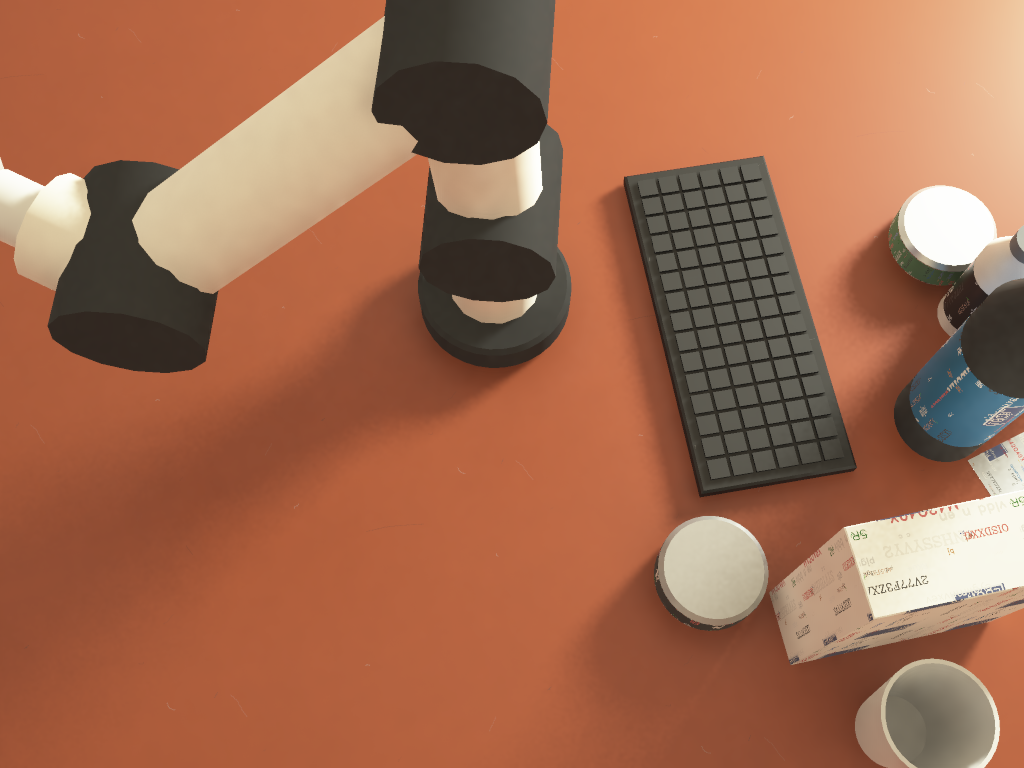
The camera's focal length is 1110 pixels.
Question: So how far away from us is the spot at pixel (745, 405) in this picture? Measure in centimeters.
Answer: About 92.2 cm.

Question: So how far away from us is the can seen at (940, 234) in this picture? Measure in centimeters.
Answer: About 96.0 cm.

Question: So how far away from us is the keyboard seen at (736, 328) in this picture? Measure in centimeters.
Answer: About 94.7 cm.

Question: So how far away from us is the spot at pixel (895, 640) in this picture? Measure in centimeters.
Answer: About 85.1 cm.

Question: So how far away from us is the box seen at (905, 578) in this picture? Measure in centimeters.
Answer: About 67.2 cm.

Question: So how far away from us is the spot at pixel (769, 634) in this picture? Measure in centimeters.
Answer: About 87.1 cm.

